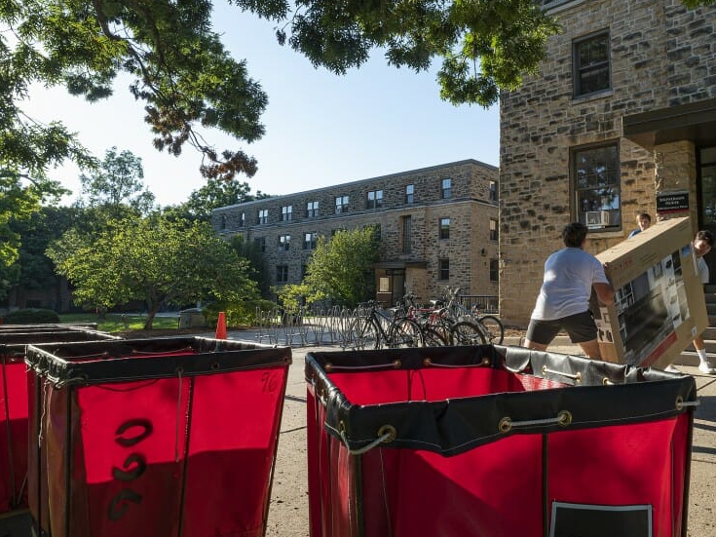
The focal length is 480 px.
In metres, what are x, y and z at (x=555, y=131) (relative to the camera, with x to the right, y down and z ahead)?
(5.41, -3.74, 12.79)

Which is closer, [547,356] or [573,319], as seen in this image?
[547,356]

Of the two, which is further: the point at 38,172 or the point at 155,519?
the point at 38,172

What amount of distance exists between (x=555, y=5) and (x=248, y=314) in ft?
49.4

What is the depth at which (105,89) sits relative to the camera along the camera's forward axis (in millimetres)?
8031

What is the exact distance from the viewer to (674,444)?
1.17m

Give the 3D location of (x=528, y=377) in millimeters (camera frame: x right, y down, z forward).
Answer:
(694, 442, 1898)

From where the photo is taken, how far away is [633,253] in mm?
4449

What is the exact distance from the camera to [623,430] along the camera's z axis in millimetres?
1105

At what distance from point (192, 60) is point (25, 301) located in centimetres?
5049

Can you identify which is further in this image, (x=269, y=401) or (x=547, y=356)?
(x=269, y=401)

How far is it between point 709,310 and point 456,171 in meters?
25.2

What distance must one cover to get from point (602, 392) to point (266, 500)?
1.68m

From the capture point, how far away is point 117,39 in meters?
7.18

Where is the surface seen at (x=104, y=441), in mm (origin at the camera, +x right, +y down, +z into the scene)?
(-914, 630, 1855)

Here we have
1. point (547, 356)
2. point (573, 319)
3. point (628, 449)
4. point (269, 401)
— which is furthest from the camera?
point (573, 319)

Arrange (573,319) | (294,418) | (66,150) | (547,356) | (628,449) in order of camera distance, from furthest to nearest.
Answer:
(66,150) > (294,418) > (573,319) > (547,356) > (628,449)

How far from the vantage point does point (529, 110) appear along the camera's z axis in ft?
43.8

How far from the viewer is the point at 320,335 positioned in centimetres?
1417

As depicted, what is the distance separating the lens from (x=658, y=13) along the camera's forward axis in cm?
1123

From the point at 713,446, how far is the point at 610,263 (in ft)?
5.65

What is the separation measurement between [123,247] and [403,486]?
788 inches

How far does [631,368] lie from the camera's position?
139 cm
